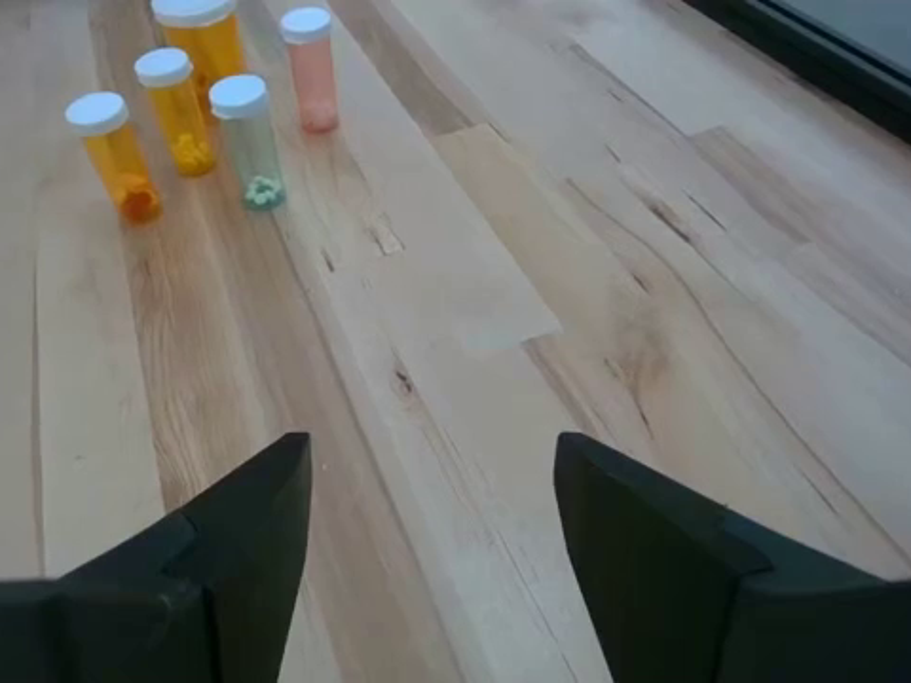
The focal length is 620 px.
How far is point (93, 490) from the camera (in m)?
0.233
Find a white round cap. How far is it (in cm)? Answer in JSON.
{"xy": [97, 112], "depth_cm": 27.9}
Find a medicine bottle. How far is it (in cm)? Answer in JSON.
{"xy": [164, 65], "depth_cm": 30.3}
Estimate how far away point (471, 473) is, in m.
0.229
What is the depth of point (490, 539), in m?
0.213
